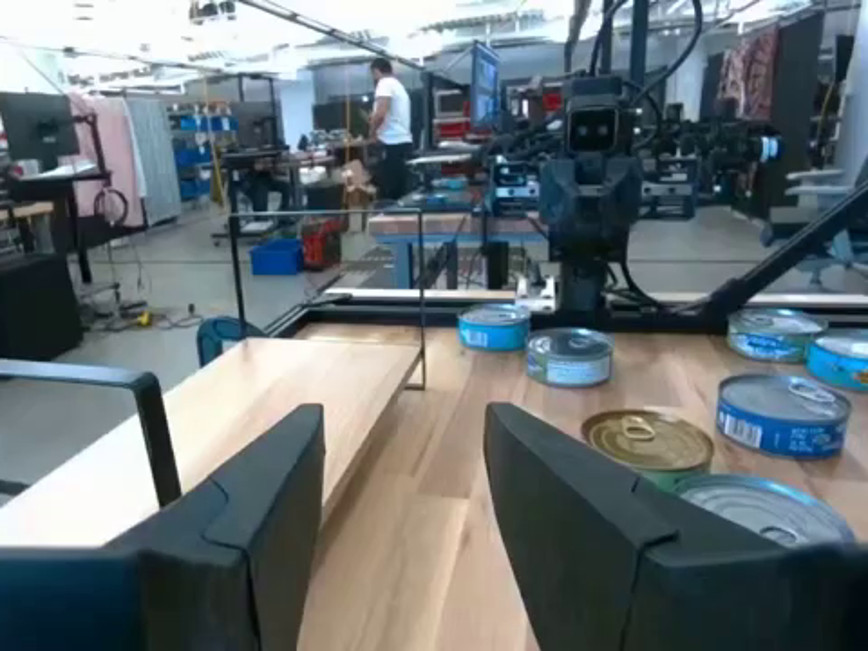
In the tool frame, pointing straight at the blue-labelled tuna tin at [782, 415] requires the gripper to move down.
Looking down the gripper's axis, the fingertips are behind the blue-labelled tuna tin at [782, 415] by 0.282m.
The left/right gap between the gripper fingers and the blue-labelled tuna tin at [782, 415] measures 0.299m to the right.
